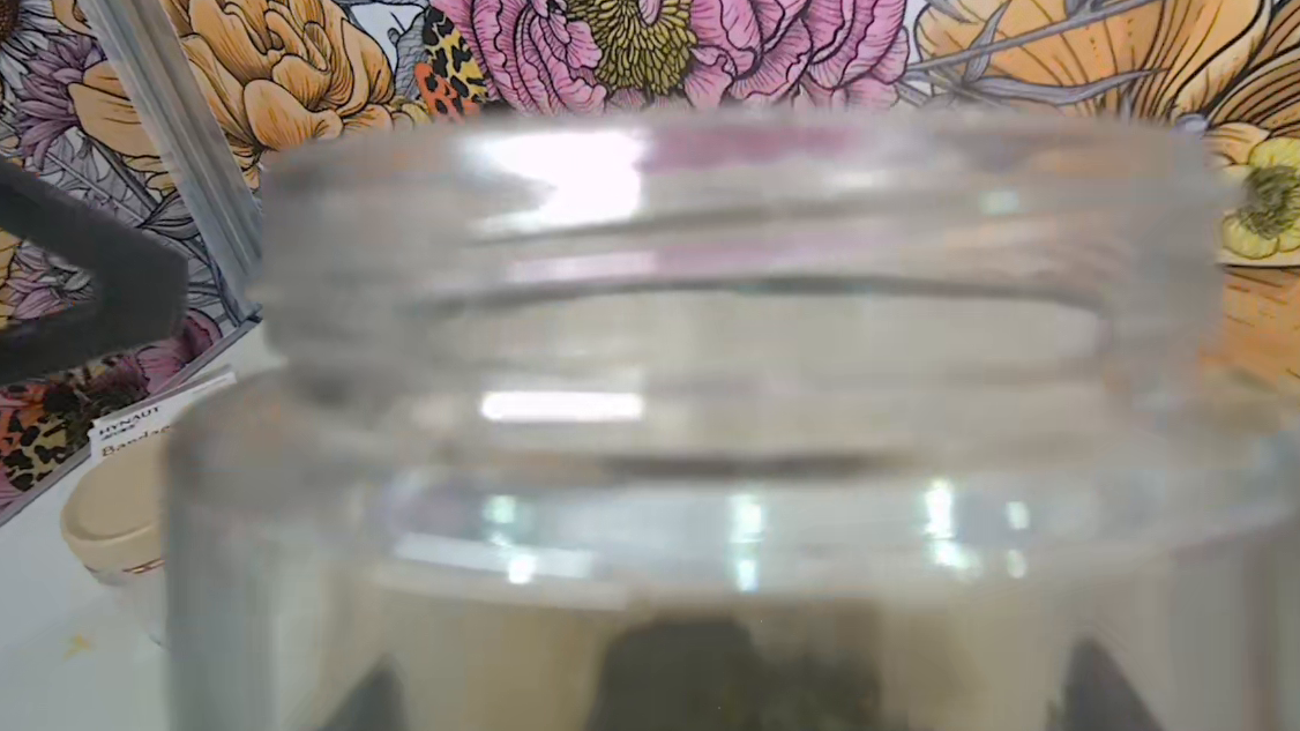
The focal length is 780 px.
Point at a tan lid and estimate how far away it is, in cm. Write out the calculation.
Location: (110, 517)
Opposite edges: (110, 571), (115, 450)
Apparent size = sqrt((115 - 110)^2 + (571 - 450)^2) = 121 px
True size: about 6.7 cm
Depth = focal length * true size / apparent size = 780 * 6.7 / 121 = 43.2 cm
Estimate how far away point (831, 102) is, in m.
0.47
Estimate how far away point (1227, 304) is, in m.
0.45
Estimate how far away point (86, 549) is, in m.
0.43
